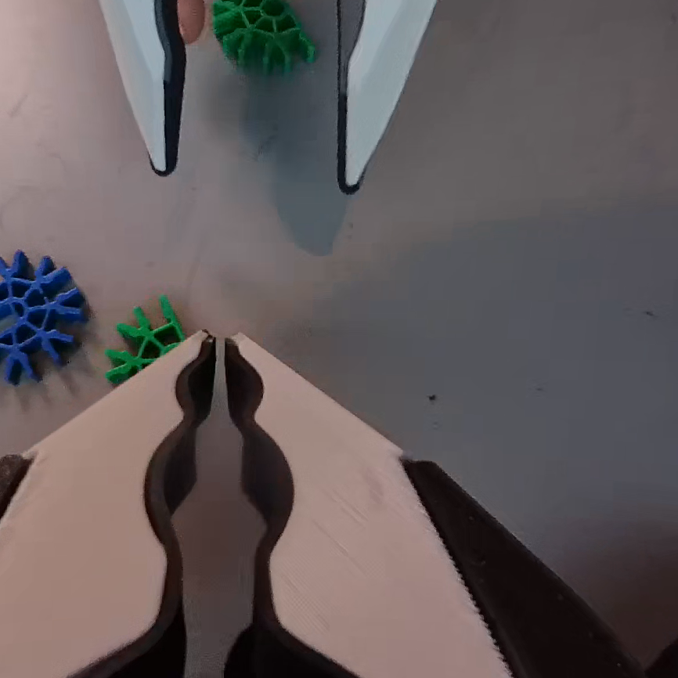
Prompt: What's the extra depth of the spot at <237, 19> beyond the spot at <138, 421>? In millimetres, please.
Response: 103 mm

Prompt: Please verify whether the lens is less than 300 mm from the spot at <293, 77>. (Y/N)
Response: Y

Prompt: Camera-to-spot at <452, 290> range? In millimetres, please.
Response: 185 mm

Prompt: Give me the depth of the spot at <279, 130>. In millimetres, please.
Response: 197 mm

